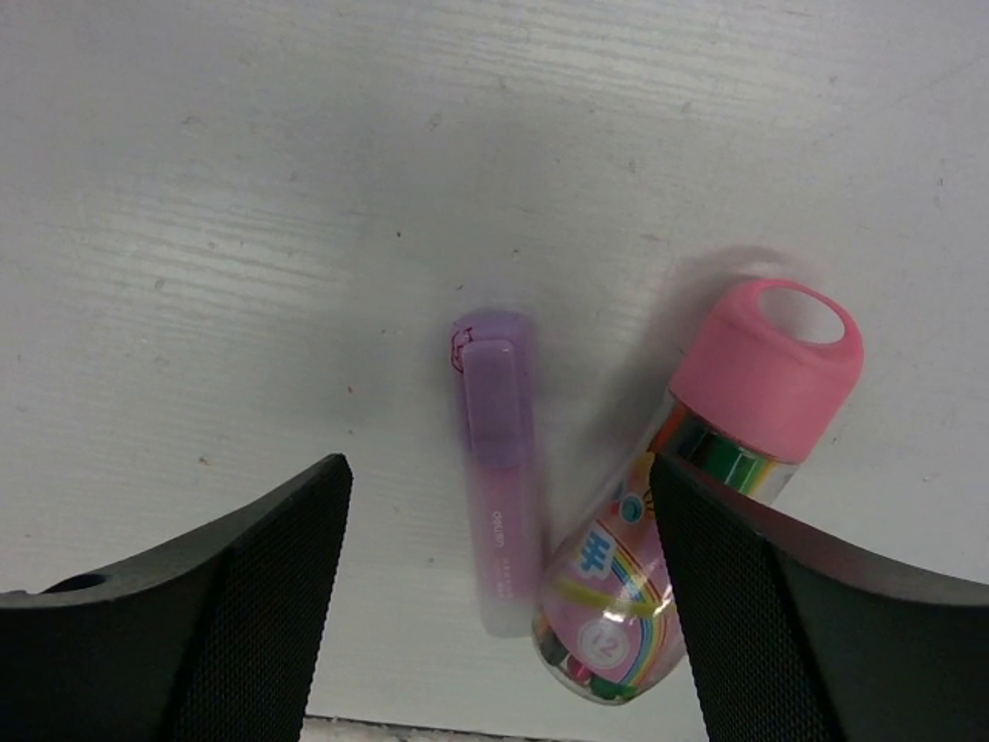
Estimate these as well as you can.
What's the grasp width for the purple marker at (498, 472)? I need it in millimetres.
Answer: Approx. 24 millimeters
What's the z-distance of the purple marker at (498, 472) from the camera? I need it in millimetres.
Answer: Approx. 190 millimeters
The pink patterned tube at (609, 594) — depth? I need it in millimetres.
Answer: Approx. 175 millimeters
